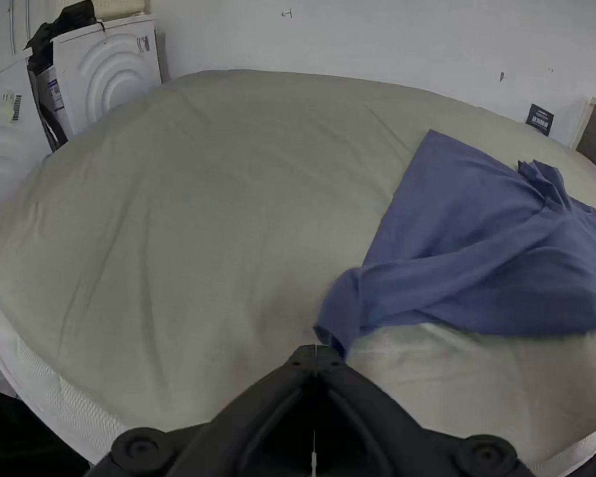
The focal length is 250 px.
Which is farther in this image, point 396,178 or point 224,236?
point 396,178

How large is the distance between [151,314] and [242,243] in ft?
0.333

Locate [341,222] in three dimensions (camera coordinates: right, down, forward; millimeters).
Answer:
(42, -15, 240)

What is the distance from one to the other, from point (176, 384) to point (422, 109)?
730 mm

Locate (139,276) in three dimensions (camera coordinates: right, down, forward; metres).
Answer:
(-0.146, 0.034, 0.199)

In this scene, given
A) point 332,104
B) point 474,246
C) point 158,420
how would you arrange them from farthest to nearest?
point 332,104, point 474,246, point 158,420

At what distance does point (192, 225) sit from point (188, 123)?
303 mm

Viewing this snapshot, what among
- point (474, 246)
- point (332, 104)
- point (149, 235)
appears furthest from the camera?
point (332, 104)

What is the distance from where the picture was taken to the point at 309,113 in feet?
1.474

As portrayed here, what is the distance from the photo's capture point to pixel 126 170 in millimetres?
317

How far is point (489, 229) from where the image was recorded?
209mm

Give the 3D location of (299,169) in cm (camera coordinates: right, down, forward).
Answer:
(0.1, -8.5, 30.2)

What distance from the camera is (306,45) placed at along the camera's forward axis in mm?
856

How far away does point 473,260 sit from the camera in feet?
0.575

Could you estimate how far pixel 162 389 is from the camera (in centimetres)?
14.2

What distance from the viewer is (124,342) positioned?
0.161 meters

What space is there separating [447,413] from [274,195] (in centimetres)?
25.5

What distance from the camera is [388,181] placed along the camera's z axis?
0.943 feet

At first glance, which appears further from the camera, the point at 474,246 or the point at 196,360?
the point at 474,246

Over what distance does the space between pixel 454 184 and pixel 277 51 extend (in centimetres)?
101.6

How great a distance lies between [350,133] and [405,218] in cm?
22.0

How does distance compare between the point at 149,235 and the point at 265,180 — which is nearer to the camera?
the point at 149,235

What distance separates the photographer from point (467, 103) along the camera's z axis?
775mm
